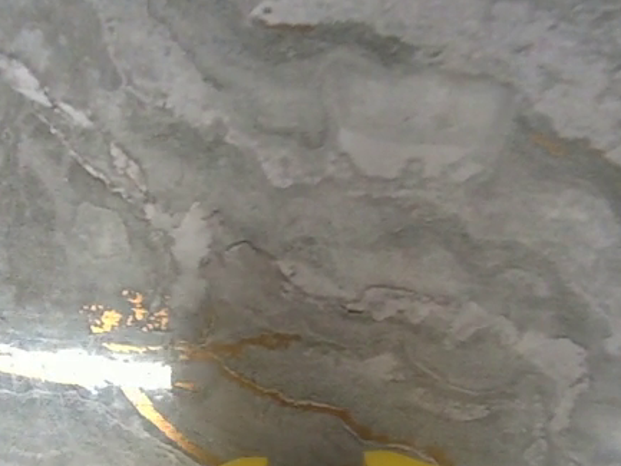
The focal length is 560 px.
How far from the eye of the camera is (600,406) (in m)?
0.091

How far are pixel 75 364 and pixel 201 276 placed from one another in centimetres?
2.7

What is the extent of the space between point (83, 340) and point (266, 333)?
3.0 cm

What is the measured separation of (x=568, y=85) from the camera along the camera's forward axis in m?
0.079

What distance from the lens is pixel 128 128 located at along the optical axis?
81 mm

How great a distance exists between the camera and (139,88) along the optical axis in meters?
0.080

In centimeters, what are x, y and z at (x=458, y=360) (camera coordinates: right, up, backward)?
(2.4, -2.1, -8.9)

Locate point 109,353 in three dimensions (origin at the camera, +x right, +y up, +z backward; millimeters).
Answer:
(-33, -20, -90)

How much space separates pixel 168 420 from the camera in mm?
92

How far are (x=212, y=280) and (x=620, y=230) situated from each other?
6.2cm

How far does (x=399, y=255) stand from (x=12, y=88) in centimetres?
6.1

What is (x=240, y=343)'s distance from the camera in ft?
0.292

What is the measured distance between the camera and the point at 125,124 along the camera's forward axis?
0.081m

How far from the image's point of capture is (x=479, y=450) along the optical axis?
93 millimetres

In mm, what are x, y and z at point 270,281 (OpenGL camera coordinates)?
(-6, -8, -86)

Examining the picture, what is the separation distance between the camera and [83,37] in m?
0.078

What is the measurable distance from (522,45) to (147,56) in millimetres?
51

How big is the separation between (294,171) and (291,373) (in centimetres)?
3.3
